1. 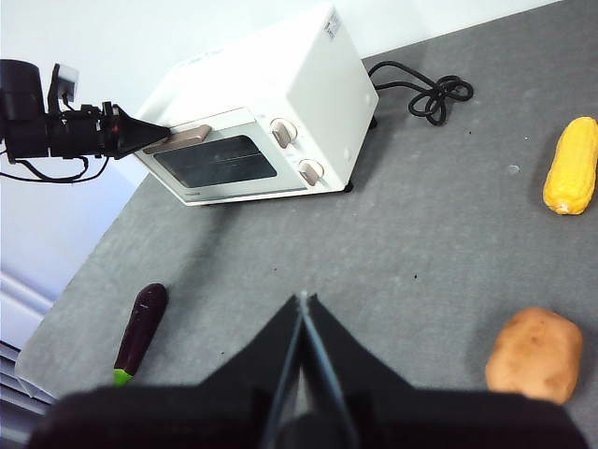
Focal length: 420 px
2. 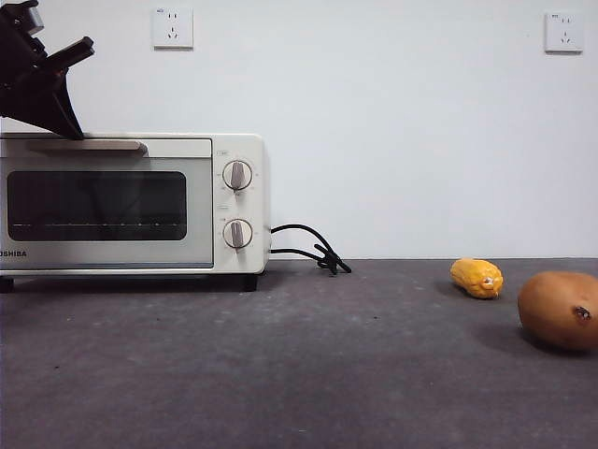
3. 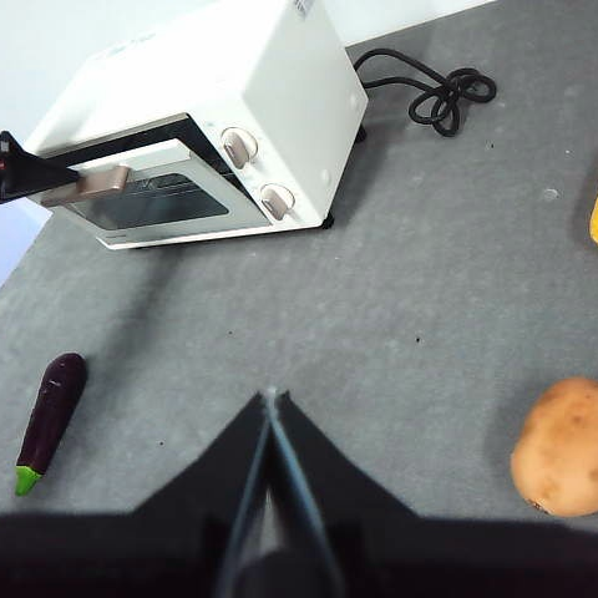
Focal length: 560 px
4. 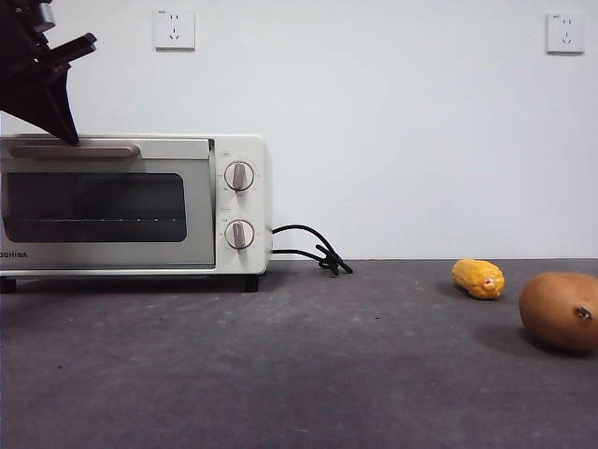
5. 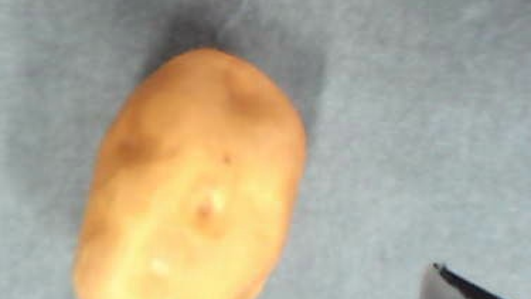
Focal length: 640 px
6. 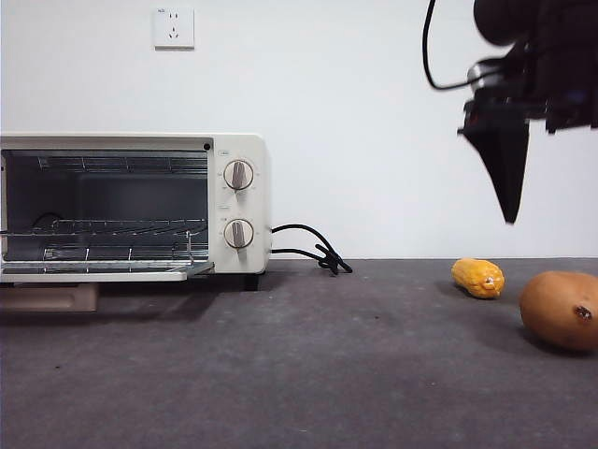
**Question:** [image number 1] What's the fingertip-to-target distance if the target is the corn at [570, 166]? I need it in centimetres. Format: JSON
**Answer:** {"result_cm": 41.7}

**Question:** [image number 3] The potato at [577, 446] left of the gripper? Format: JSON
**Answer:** {"result": false}

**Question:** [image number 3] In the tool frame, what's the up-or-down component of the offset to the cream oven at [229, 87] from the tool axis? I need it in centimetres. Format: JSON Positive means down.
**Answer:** {"down_cm": -6.5}

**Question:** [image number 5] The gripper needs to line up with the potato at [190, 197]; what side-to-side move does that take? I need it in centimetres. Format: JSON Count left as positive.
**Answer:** {"left_cm": 0.6}

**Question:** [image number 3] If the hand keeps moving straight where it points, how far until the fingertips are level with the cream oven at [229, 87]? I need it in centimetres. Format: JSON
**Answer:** {"result_cm": 41.0}

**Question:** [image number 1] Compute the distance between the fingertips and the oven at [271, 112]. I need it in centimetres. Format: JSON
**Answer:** {"result_cm": 42.8}

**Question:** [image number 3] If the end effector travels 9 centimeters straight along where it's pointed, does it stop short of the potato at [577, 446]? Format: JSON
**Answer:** {"result": true}

